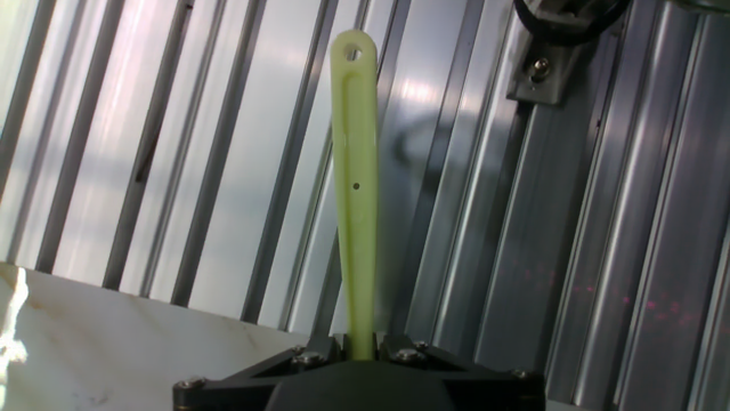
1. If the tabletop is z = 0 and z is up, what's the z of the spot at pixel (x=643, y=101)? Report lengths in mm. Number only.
0
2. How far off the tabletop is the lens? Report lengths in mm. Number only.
284
